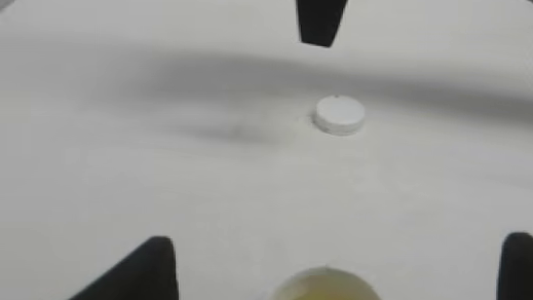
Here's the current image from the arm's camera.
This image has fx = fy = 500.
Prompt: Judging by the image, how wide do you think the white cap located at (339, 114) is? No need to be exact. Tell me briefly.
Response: To grasp the white cap located at (339, 114), the gripper must open about 0.04m.

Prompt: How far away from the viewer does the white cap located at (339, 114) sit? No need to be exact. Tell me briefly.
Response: The camera sees the white cap located at (339, 114) at a depth of 0.42m.

